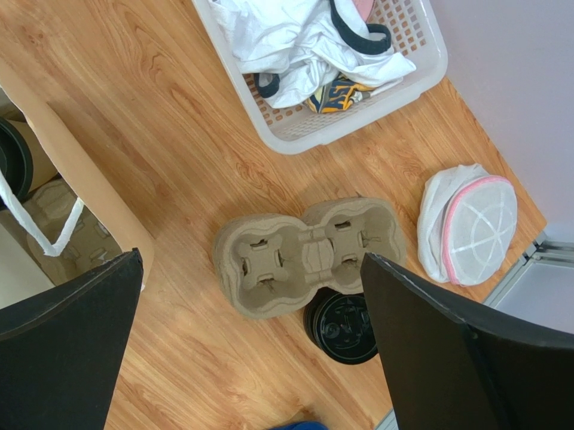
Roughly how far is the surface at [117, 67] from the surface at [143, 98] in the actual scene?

About 48 mm.

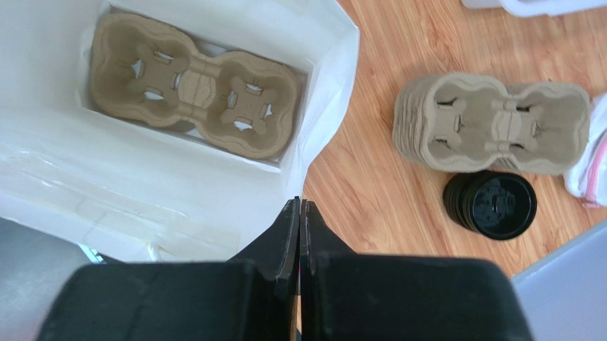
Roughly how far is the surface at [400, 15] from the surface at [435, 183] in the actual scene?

About 241 mm.

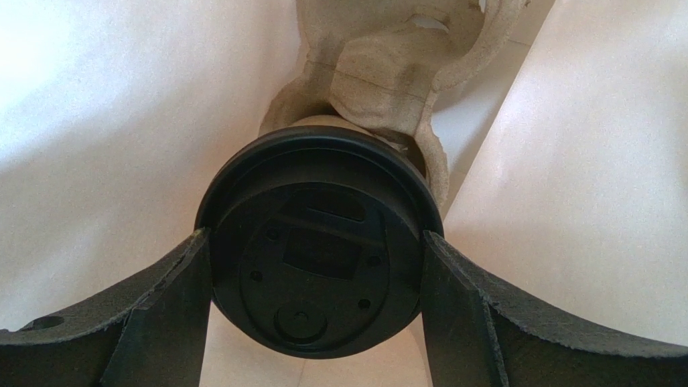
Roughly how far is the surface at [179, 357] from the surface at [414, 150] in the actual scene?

About 138 mm.

